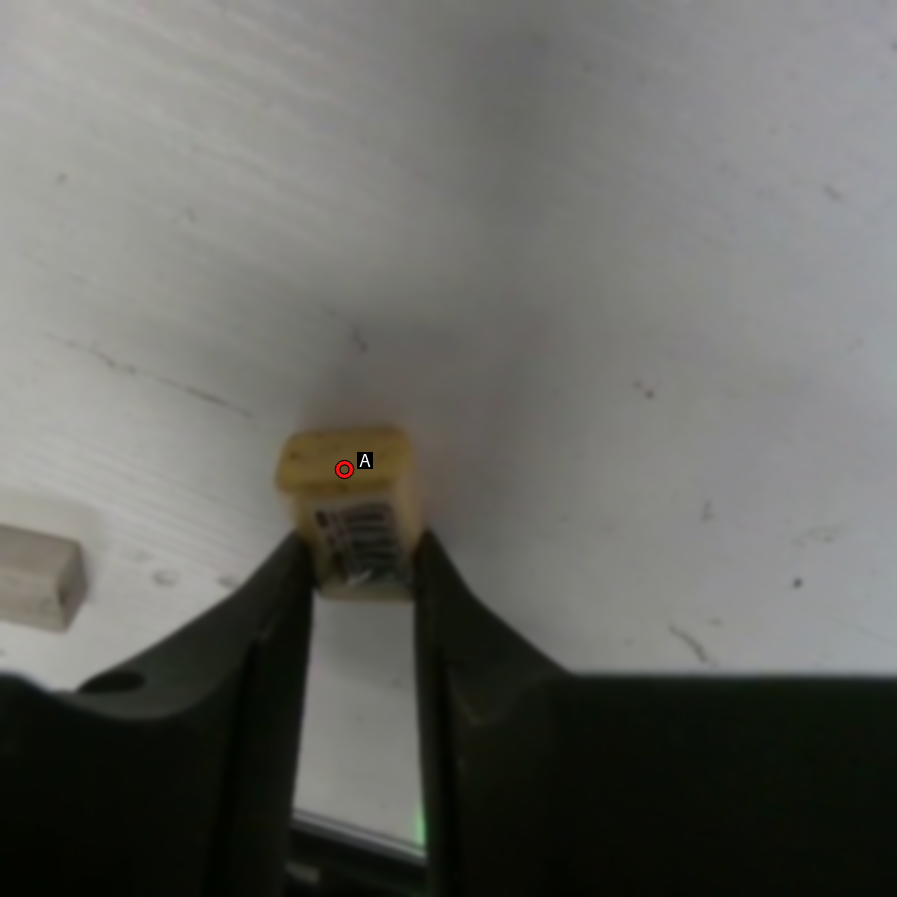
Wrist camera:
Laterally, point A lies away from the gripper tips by 0.1 inches left.
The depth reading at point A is 4.9 inches.
